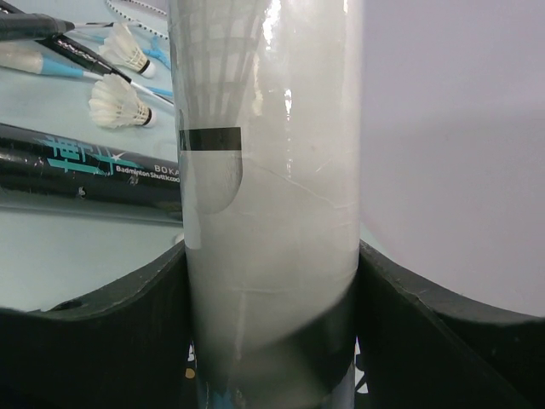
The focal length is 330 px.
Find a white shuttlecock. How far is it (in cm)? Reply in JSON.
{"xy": [116, 106], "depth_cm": 40.5}
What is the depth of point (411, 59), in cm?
60.4
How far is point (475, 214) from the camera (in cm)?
58.4
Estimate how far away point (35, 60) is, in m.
0.382
